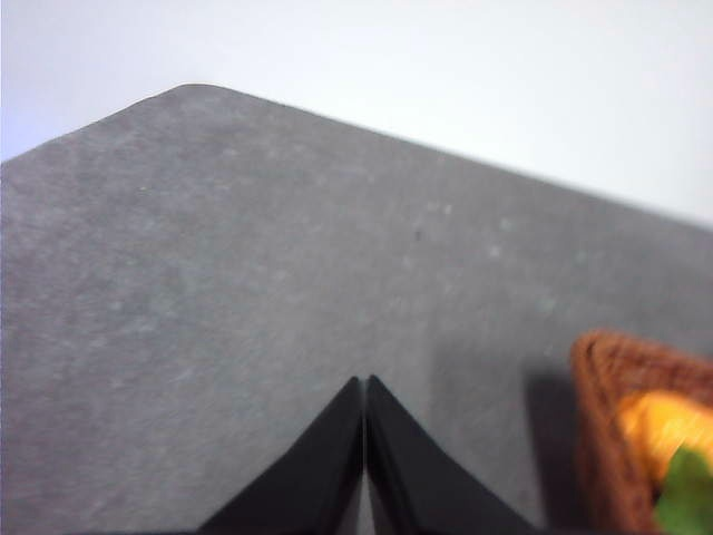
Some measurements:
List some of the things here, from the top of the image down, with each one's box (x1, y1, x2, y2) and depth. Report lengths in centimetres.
1. brown wicker basket: [572, 330, 713, 532]; 29.0 cm
2. green leaf: [655, 447, 713, 535]; 21.5 cm

